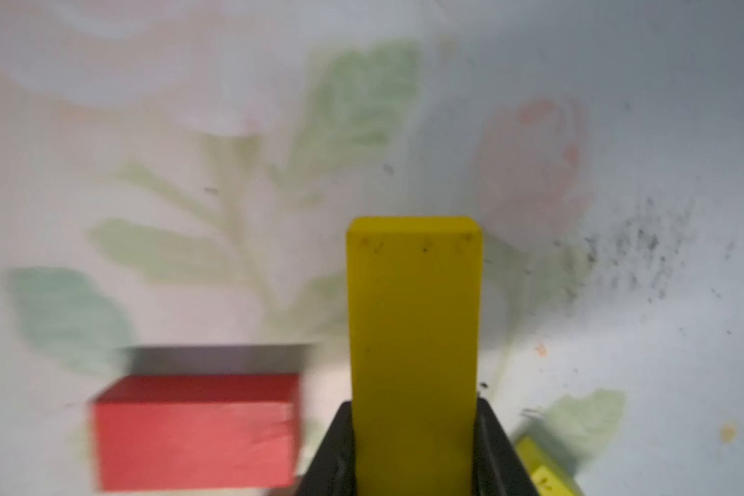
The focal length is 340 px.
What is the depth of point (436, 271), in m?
0.074
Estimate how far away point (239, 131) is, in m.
0.110
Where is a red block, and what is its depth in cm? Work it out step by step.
Pixel: (183, 432)
Edge pixels: (95, 433), (299, 431)
Size in the image = √((299 - 95)² + (433 - 431)²) = 204 px
Real size ≈ 6.2 cm
Distance from the camera = focal length · real size / size in the image = 340 · 6.2 / 204 = 10.3 cm
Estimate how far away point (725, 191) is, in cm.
12.2
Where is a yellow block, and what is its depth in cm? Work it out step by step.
Pixel: (415, 260)
Edge pixels: (351, 364), (476, 364)
Size in the image = 476 - 351 = 125 px
Real size ≈ 2.8 cm
Distance from the camera = focal length · real size / size in the image = 340 · 2.8 / 125 = 7.6 cm
